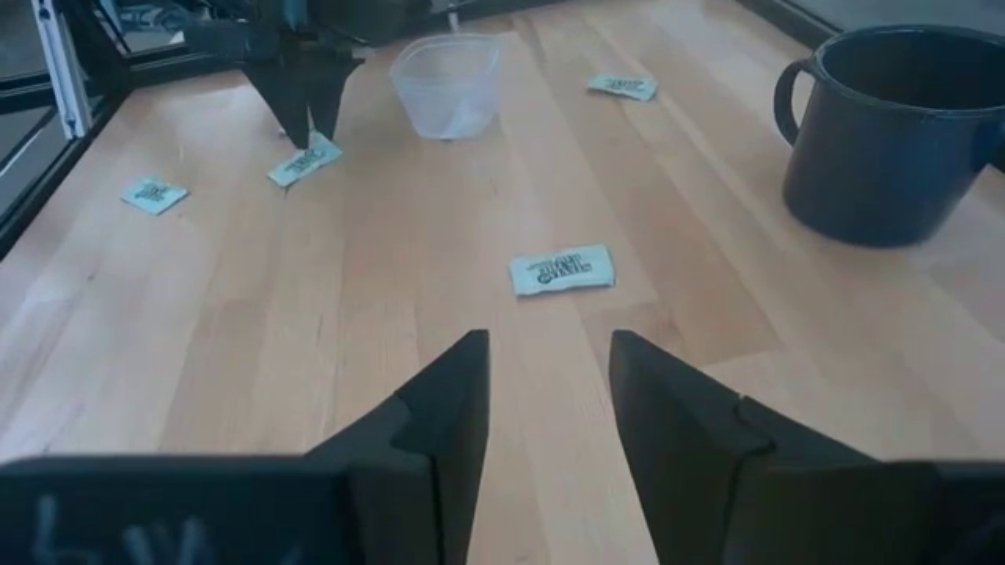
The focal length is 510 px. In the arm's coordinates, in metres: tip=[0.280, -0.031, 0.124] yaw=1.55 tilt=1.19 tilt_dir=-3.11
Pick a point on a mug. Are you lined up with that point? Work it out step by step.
Mug: at (880, 173)
Going straight down, the gripper lands: below the image
Offset right in the image ≈ 0.179 m
Offset up in the image ≈ 0.168 m
Image right, in the arm's axes = (cos(yaw), sin(yaw)) = (cos(1.55), sin(1.55)) = (0.021, 1.000)
Image up, in the arm's axes = (-sin(yaw), cos(yaw)) = (-1.000, 0.021)
Move = offset right × image right + offset up × image up = 0.179 × (0.021, 1.000) + 0.168 × (-1.000, 0.021) = (-0.164, 0.183) m
New position = tip + move = (0.280, -0.031) + (-0.164, 0.183) = (0.116, 0.152) m
Distance to move = √((-0.164)² + 0.183²) = 0.246 m
Lined up (within 0.02 m)? 0.246 ≥ 0.02, so no
